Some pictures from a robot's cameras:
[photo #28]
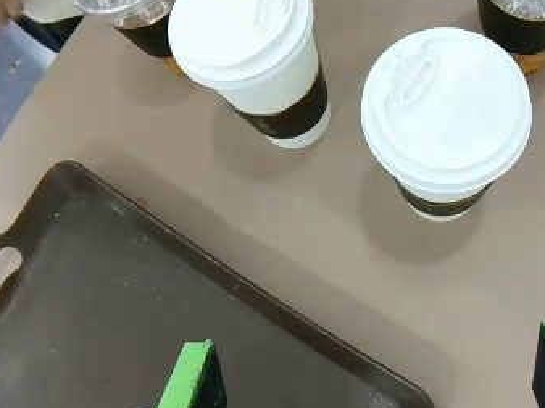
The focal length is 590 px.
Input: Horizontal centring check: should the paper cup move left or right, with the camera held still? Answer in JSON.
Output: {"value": "left"}
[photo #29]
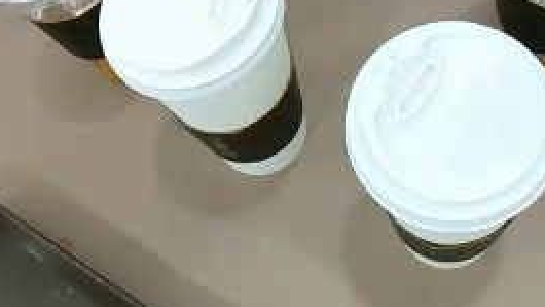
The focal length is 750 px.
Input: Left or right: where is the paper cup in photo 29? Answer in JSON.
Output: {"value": "right"}
